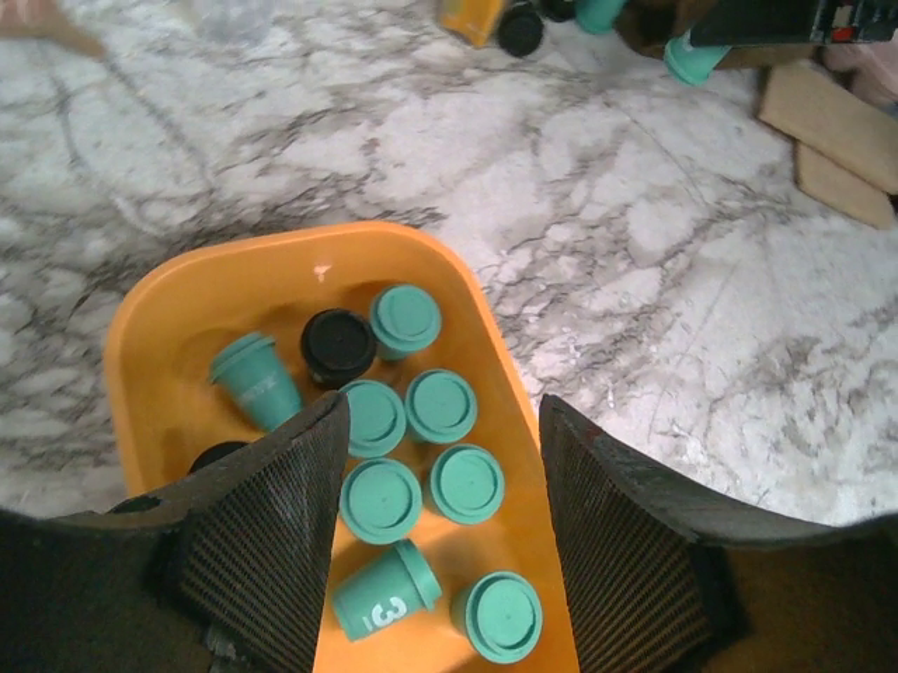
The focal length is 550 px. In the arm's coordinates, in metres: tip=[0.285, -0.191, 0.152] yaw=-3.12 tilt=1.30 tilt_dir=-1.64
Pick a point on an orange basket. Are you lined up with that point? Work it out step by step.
Orange basket: pixel (267, 283)
Going straight down, the gripper lands at: (363, 467)
Offset right in the image ~ -0.051 m
Offset up in the image ~ 0.086 m
Image right, in the arm's axes = (cos(yaw), sin(yaw)) = (cos(-3.12), sin(-3.12)) = (-1.000, -0.022)
Image up, in the arm's axes = (-sin(yaw), cos(yaw)) = (0.022, -1.000)
Move = offset right * image right + offset up * image up = -0.051 * (-1.000, -0.022) + 0.086 * (0.022, -1.000) = (0.053, -0.085) m
Target = tip + move = (0.285, -0.191) + (0.053, -0.085) = (0.338, -0.276) m
Distance to move = sqrt(0.053**2 + (-0.085)**2) = 0.100 m
Lined up (within 0.02 m)? 0.100 >= 0.02, so no
